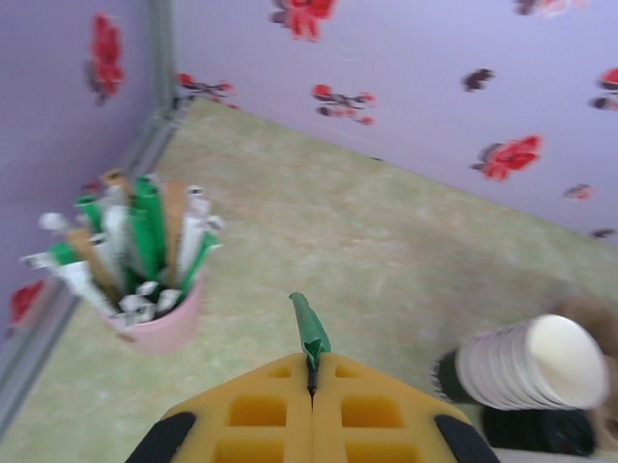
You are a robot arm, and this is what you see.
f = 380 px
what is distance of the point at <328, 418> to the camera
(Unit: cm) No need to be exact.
6 cm.
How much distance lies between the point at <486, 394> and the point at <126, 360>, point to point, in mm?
433 mm.
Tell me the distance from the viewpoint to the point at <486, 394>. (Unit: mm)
435 mm.
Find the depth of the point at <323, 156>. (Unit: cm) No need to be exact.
70 cm.
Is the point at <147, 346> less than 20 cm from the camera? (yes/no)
No.
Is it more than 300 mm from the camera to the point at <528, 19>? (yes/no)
Yes.
